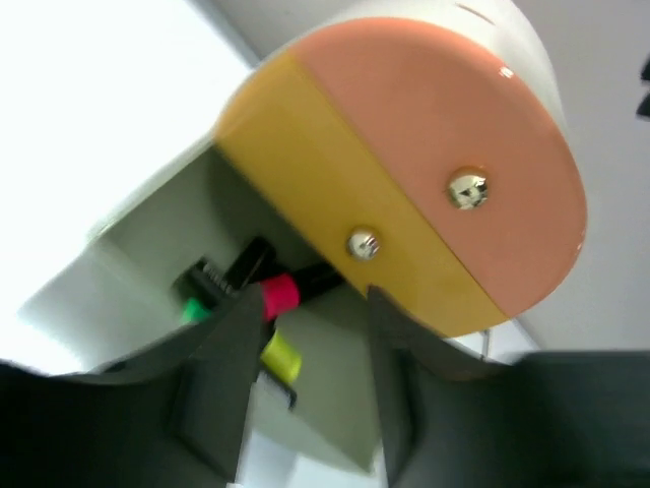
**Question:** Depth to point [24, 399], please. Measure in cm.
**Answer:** 4 cm

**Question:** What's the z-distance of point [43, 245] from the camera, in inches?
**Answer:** 10 in

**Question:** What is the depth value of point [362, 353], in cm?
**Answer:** 32 cm

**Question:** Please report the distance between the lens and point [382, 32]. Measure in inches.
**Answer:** 7 in

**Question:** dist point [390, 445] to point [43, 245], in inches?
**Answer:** 10 in

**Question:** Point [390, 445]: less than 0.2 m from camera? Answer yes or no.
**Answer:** yes

